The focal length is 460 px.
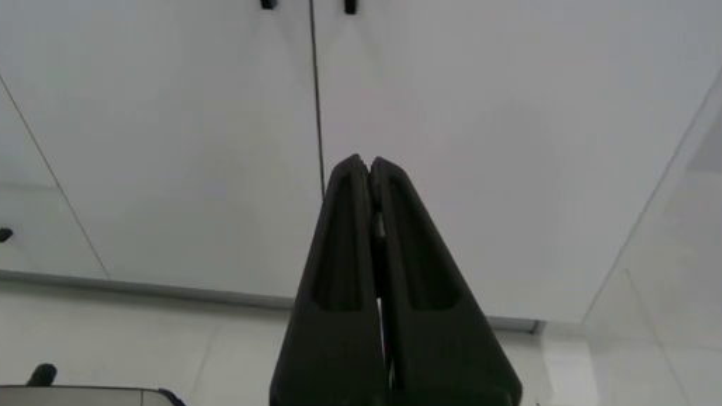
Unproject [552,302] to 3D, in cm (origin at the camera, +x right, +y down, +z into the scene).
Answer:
(27.7, 14.5, 68.7)

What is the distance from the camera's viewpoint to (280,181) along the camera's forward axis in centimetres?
58.9

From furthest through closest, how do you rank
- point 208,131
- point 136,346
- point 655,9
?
point 136,346, point 208,131, point 655,9

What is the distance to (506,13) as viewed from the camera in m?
0.417

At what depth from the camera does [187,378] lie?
0.752 meters

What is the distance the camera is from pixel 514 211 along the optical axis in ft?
1.889

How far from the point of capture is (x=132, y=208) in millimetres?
644

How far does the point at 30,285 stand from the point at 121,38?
26.25 inches

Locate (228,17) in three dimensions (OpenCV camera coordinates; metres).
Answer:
(-0.135, -0.188, 0.449)

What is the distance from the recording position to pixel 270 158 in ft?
1.852

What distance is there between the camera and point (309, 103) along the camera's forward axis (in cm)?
51.1

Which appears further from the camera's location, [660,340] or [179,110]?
[660,340]

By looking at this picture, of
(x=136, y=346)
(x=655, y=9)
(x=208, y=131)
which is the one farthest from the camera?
(x=136, y=346)

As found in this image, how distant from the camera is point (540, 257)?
0.627m

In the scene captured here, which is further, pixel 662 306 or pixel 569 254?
pixel 662 306

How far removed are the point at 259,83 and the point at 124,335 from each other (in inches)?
22.57

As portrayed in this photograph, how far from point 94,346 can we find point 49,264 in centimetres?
16.3

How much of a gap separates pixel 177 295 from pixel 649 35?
0.820m

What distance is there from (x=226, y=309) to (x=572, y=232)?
59.6 cm

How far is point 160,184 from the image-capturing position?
606mm

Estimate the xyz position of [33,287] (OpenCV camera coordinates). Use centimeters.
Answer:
(-65.3, 16.8, 87.5)

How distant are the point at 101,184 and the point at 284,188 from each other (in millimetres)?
262
